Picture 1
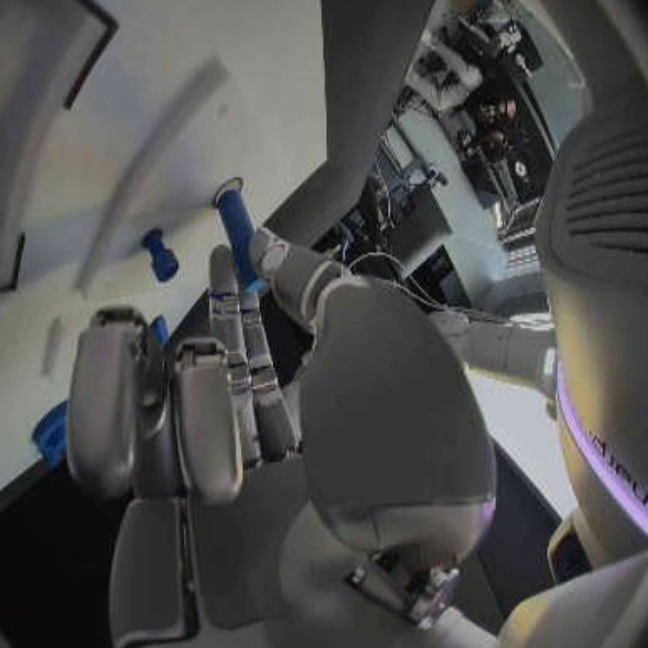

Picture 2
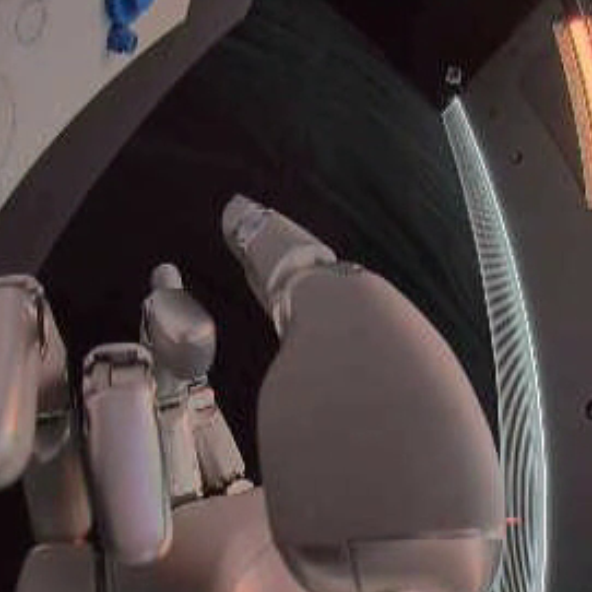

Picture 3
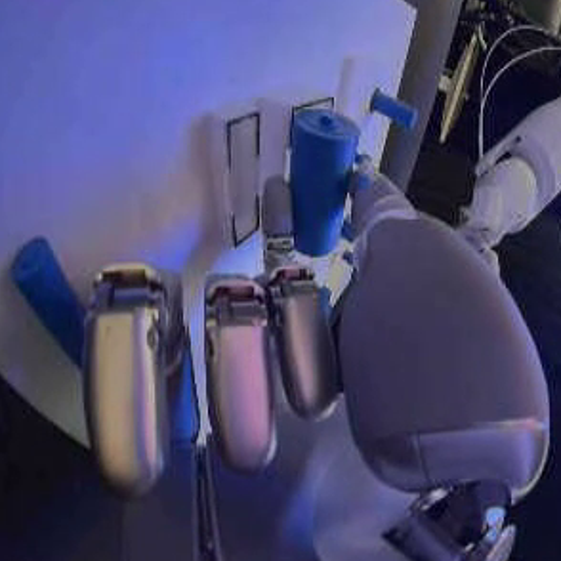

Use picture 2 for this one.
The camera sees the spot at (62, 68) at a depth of 5 in.
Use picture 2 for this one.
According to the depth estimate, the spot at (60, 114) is 6 in from the camera.
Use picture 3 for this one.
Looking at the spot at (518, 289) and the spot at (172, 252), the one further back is the spot at (518, 289).
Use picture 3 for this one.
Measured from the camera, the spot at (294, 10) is 4 in away.
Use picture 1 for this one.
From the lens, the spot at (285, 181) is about 7 in away.
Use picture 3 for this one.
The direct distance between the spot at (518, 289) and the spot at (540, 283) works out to 12 in.
